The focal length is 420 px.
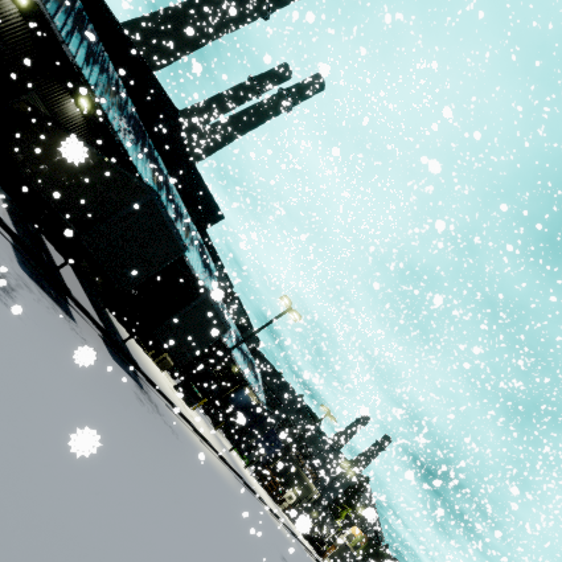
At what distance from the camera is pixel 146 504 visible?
8.70 meters

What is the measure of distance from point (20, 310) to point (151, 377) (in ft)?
48.9

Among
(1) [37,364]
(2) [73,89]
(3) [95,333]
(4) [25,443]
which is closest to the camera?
(4) [25,443]

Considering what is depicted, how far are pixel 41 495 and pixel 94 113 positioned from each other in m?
26.2

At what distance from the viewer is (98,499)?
6872 millimetres

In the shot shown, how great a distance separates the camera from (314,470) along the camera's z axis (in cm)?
6594

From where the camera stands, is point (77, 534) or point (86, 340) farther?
point (86, 340)

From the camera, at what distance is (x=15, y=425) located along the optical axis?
6.17 meters

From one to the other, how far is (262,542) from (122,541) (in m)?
15.8

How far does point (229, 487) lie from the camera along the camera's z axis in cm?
2238

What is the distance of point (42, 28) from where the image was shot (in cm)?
2430

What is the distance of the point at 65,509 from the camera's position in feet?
18.7

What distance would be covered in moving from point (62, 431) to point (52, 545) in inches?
114

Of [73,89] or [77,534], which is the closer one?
[77,534]

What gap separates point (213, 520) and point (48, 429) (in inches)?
334

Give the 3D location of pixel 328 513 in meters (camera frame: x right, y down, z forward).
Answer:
(6.80, 33.32, 56.60)

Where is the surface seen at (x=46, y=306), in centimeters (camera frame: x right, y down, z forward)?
(-678, 84, 1301)

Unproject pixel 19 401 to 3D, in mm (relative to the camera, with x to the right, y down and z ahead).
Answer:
(-4078, 1935, 6849)

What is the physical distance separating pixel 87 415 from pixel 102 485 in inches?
91.9

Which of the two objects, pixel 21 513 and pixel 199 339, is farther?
pixel 199 339

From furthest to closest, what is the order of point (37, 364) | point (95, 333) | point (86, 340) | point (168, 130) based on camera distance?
point (168, 130), point (95, 333), point (86, 340), point (37, 364)

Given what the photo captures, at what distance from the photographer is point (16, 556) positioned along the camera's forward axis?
4.24 m

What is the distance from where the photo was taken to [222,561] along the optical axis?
10964mm
